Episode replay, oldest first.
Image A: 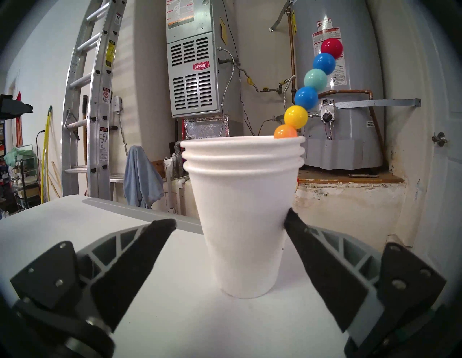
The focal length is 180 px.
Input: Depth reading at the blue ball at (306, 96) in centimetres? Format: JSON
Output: {"result_cm": 12.4}
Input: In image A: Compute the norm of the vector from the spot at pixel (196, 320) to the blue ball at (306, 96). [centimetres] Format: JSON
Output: {"result_cm": 18.4}
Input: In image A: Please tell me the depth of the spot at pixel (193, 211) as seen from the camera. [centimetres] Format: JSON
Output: {"result_cm": 129.4}
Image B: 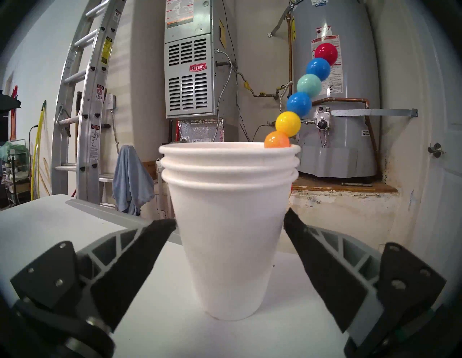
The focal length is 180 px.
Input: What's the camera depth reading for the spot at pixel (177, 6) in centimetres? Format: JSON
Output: {"result_cm": 99.2}
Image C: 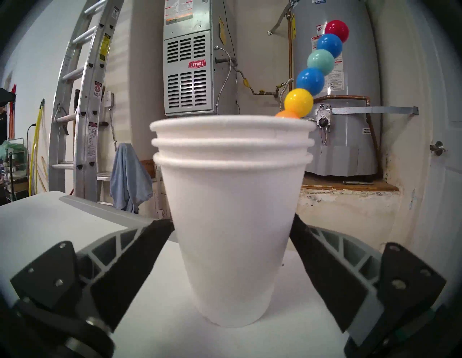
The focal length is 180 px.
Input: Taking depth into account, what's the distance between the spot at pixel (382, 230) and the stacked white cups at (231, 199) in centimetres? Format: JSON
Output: {"result_cm": 135.2}
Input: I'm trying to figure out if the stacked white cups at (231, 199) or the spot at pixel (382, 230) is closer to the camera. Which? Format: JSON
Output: {"result": "stacked white cups at (231, 199)"}
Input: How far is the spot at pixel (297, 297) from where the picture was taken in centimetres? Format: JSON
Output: {"result_cm": 12.3}
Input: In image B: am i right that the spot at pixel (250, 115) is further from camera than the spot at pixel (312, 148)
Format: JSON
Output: {"result": true}
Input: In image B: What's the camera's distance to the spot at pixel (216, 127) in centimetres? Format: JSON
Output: {"result_cm": 126.2}
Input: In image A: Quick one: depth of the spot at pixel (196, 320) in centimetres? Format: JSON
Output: {"result_cm": 11.5}
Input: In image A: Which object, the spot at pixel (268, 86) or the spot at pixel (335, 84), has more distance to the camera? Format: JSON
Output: {"result": "spot at pixel (268, 86)"}
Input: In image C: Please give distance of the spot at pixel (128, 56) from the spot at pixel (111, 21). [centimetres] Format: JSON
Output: {"result_cm": 27.4}
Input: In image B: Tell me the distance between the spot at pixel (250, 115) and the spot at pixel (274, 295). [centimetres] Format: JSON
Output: {"result_cm": 173.8}
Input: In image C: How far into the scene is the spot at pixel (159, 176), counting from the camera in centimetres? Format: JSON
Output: {"result_cm": 123.2}
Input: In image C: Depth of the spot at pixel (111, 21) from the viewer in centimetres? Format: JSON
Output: {"result_cm": 91.2}
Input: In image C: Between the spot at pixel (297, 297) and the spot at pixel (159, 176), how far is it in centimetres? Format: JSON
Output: {"result_cm": 123.7}
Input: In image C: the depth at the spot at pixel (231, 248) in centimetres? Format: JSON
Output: {"result_cm": 7.8}
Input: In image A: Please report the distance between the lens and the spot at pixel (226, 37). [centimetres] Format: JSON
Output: {"result_cm": 120.4}
